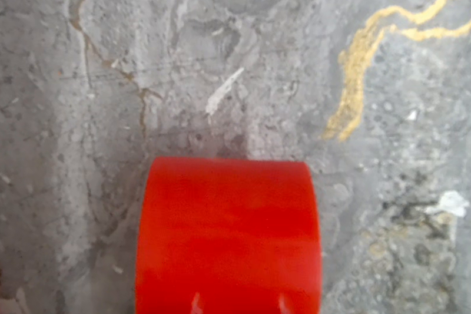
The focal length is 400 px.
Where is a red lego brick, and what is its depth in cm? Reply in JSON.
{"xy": [230, 257], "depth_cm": 6.9}
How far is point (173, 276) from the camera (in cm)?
6.9
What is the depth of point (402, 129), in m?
0.100
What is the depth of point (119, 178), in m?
0.104
